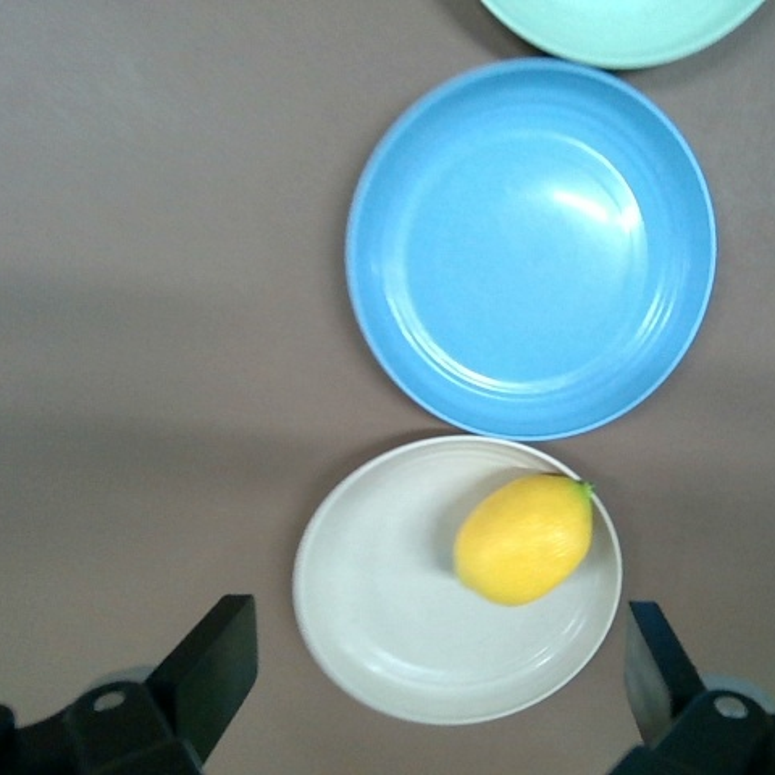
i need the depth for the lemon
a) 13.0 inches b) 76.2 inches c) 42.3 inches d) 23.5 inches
a
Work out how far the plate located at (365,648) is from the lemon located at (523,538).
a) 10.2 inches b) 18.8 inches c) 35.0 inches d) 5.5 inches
d
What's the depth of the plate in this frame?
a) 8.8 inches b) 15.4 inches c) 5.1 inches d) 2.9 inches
b
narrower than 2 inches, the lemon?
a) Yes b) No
b
